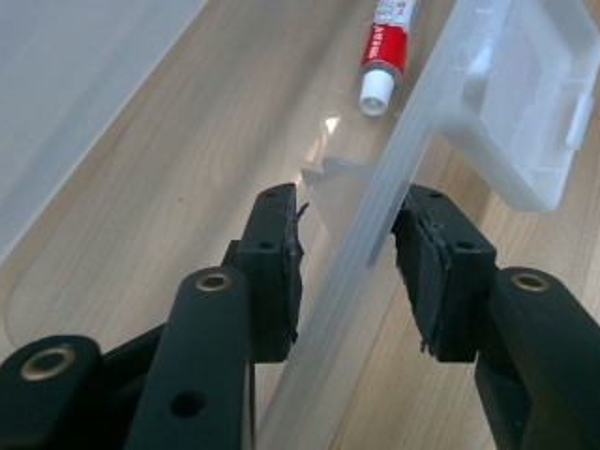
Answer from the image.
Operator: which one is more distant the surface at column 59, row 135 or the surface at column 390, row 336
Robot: The surface at column 59, row 135
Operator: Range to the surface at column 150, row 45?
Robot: Approx. 26.1 centimetres
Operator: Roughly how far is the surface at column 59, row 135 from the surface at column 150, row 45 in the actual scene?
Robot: Approx. 7.9 centimetres
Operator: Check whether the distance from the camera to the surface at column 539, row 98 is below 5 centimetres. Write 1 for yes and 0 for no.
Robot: 0
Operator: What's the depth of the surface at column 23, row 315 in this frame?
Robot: Approx. 20.5 centimetres
